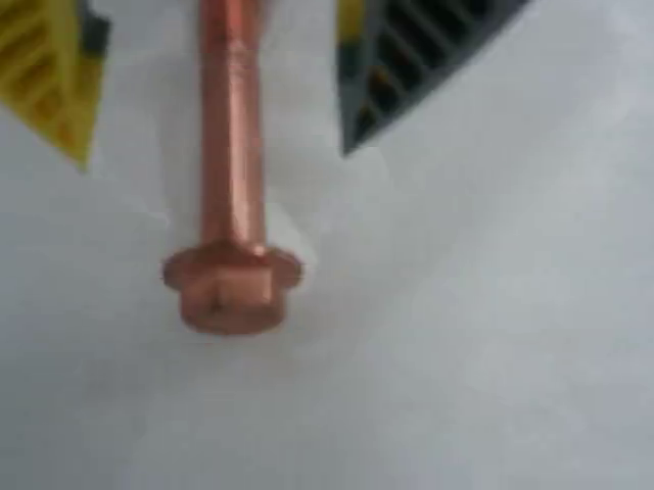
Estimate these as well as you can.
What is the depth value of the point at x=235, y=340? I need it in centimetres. 17.0 cm
